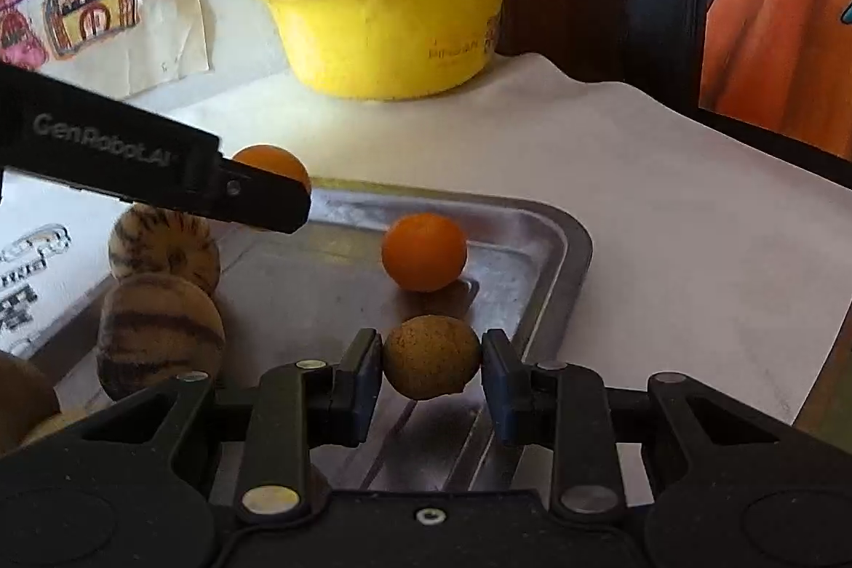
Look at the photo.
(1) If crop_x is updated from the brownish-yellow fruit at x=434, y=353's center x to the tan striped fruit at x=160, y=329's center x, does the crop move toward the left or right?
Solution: left
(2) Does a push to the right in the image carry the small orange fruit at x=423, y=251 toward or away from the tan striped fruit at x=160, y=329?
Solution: away from
